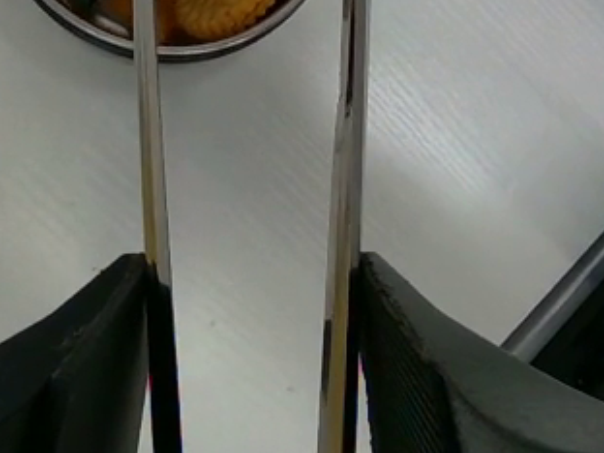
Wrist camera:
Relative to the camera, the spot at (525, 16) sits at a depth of 13.2 inches.
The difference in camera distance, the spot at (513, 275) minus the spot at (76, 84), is 2.2 inches.
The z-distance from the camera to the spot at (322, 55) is 12.4 inches.
